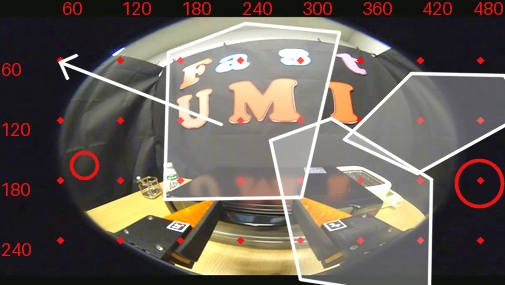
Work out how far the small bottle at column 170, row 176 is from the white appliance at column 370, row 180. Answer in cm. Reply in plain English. Straight-line distance, the small bottle at column 170, row 176 to the white appliance at column 370, row 180: 65.4 centimetres.
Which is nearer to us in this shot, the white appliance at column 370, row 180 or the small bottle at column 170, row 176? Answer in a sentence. Comparing the white appliance at column 370, row 180 and the small bottle at column 170, row 176, the smaller distance from the camera belongs to the white appliance.
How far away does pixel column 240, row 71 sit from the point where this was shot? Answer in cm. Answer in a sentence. The camera is separated from pixel column 240, row 71 by 71.2 centimetres.
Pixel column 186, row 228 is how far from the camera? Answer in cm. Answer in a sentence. Measured from the camera, pixel column 186, row 228 is 6.9 centimetres away.
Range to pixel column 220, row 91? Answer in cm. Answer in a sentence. Seen from the camera, pixel column 220, row 91 lies at a depth of 74.8 centimetres.
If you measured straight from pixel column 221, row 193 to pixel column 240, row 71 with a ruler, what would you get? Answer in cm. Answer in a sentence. Measured in 3D, the distance from pixel column 221, row 193 to pixel column 240, row 71 is 76.8 centimetres.
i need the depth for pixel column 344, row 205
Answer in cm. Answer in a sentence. Looking through the camera, pixel column 344, row 205 is about 12.9 centimetres away.
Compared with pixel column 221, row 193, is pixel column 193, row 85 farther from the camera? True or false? true
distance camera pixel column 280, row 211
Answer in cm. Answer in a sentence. Pixel column 280, row 211 sits 14.3 centimetres from the camera.
